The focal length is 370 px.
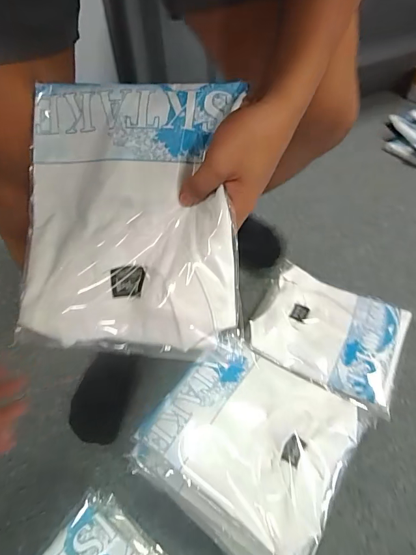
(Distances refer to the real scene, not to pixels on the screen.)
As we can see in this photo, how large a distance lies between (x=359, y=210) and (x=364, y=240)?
0.379ft

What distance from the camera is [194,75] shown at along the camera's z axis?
1.12 meters

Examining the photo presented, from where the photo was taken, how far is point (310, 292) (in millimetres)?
776

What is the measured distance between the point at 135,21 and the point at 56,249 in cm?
117.8

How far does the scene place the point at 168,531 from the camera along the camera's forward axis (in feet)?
2.04

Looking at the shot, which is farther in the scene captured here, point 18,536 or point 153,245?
point 18,536

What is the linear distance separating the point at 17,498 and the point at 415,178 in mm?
1344

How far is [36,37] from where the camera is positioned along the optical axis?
369 millimetres

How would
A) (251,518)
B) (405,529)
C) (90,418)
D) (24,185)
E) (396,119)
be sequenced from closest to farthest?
(24,185) → (251,518) → (405,529) → (90,418) → (396,119)

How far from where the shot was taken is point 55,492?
0.67 meters

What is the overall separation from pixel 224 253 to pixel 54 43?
283mm

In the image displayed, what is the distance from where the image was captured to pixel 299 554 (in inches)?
18.43

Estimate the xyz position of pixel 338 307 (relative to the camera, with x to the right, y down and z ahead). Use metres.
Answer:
(0.257, 0.059, 0.749)

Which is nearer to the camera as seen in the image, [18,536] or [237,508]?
[237,508]

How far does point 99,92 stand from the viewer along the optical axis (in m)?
0.36

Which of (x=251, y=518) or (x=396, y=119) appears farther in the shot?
(x=396, y=119)

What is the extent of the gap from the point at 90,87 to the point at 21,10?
94mm

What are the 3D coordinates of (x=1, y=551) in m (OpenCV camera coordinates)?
(-0.331, 0.438, 0.606)

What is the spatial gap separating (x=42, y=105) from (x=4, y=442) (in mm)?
343

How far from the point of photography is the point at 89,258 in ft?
1.26

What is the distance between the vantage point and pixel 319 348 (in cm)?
69.8

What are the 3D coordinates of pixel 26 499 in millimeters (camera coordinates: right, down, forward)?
(-317, 386, 658)

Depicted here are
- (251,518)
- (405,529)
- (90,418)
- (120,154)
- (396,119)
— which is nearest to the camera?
(120,154)
